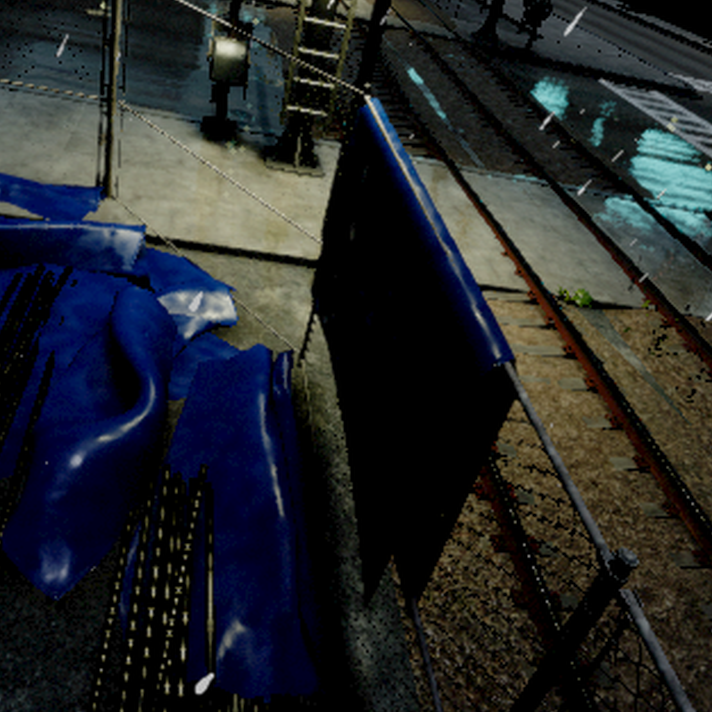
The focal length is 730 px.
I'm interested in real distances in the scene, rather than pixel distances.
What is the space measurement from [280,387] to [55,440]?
2444mm

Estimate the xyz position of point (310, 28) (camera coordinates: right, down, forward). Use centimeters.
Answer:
(-76, -541, 1195)

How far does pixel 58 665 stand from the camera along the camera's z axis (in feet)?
16.0

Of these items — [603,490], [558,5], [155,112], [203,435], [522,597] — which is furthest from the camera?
[558,5]

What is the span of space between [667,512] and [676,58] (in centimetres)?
4203

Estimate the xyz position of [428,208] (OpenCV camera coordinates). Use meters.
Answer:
(0.46, -0.94, 4.62)

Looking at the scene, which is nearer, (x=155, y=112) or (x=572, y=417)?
(x=572, y=417)

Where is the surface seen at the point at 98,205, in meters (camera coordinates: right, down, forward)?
(-3.65, -2.13, 10.15)

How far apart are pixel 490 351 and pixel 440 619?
10.7 feet

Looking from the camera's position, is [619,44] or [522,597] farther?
[619,44]

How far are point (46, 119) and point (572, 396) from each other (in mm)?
9826

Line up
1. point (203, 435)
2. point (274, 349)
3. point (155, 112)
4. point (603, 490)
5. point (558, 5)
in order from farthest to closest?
1. point (558, 5)
2. point (155, 112)
3. point (274, 349)
4. point (603, 490)
5. point (203, 435)

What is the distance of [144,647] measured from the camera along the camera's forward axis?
486 centimetres

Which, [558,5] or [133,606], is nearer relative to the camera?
[133,606]

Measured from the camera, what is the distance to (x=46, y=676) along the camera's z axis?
480cm

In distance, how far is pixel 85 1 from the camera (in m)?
21.3

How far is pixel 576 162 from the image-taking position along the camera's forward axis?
1839 cm

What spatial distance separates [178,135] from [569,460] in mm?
9245

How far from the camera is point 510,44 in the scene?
102 ft

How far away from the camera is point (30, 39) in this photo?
55.4 ft

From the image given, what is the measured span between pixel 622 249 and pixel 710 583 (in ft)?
26.6

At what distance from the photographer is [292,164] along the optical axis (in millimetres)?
13144

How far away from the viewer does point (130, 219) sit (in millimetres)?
10091
